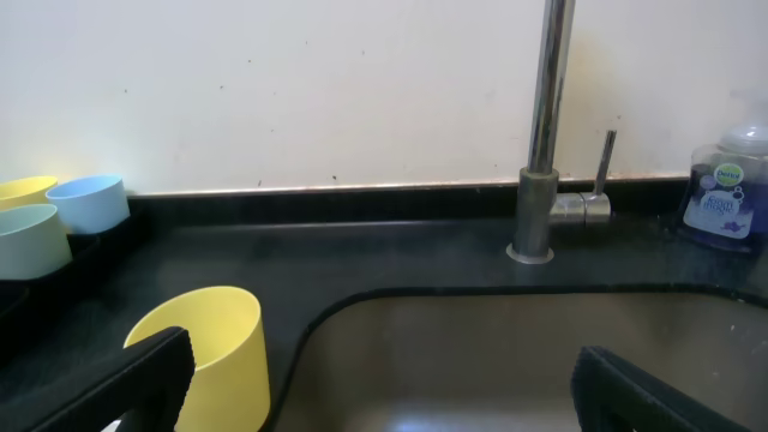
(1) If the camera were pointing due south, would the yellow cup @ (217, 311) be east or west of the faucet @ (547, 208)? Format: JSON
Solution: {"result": "east"}
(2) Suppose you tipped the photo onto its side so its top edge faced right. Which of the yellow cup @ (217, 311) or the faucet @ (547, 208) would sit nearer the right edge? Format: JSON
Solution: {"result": "the faucet"}
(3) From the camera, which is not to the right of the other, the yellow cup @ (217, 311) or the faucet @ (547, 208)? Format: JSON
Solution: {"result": "the yellow cup"}
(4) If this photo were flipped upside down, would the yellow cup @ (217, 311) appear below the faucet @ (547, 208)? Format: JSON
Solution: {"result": "no"}
